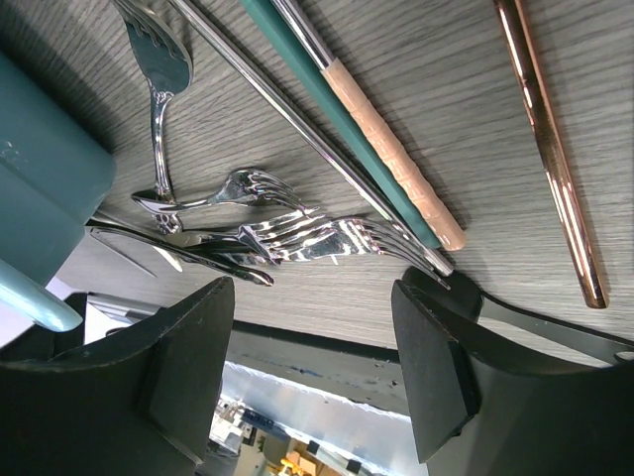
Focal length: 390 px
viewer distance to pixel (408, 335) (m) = 0.122
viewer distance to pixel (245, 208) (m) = 0.206
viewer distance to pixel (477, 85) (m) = 0.100
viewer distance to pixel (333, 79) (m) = 0.112
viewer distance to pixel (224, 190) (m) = 0.192
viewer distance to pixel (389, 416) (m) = 0.392
